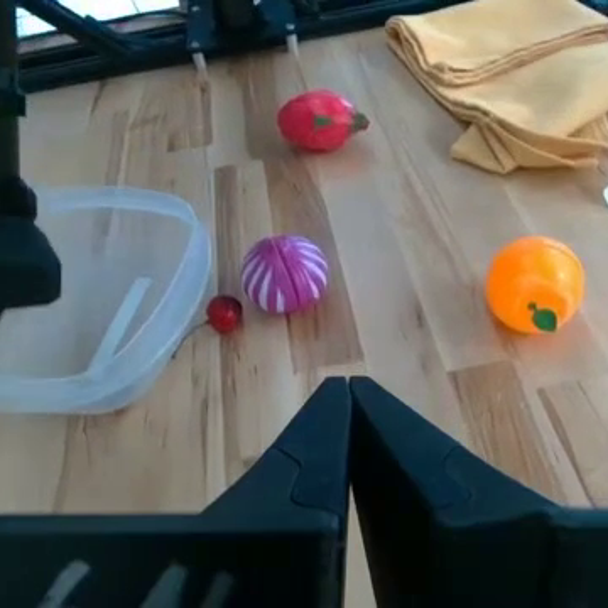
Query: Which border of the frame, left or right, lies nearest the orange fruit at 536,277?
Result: Right.
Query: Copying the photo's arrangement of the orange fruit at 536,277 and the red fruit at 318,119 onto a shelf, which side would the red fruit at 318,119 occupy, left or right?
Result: Left.
